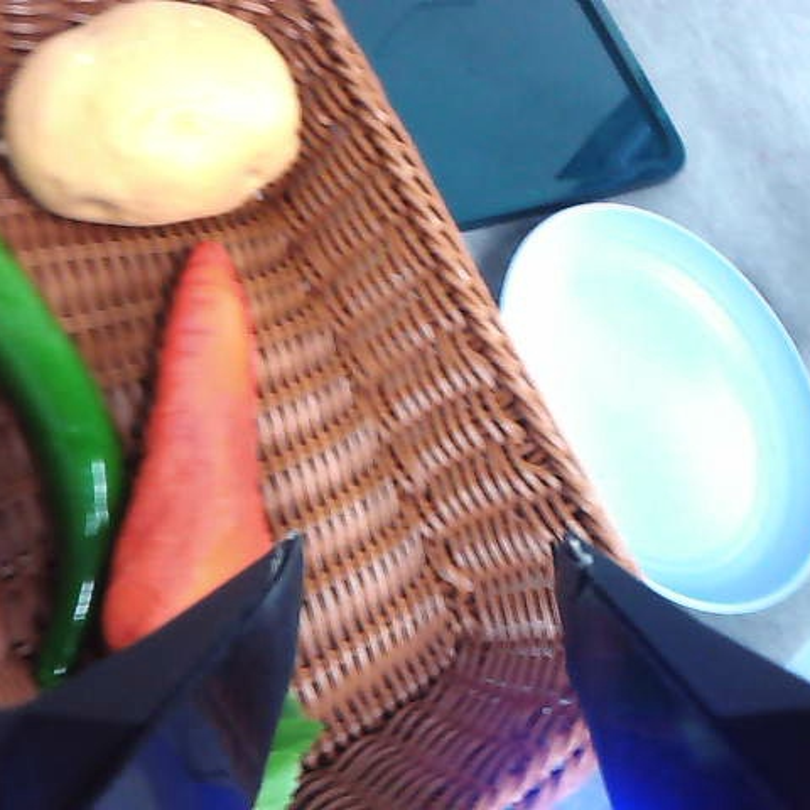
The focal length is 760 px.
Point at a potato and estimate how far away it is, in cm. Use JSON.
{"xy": [152, 110], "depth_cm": 22.1}
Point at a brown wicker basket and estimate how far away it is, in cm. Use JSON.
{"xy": [387, 458], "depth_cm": 28.0}
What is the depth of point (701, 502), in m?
0.366
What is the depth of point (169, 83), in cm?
22.4
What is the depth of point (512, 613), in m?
0.267
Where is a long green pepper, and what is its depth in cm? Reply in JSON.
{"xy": [22, 361], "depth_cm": 20.7}
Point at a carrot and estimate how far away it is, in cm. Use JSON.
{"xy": [191, 475], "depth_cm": 21.5}
